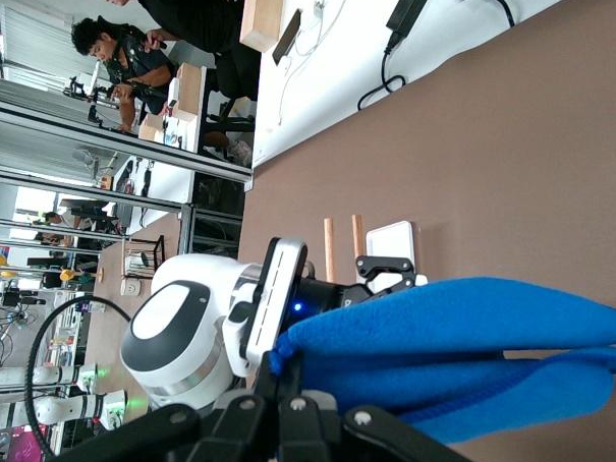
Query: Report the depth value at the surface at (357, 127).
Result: 89.3cm
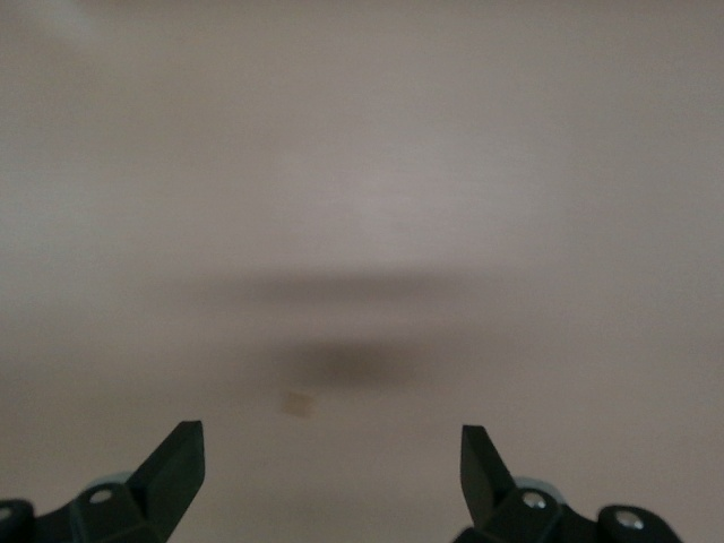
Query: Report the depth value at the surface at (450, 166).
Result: 43.0cm
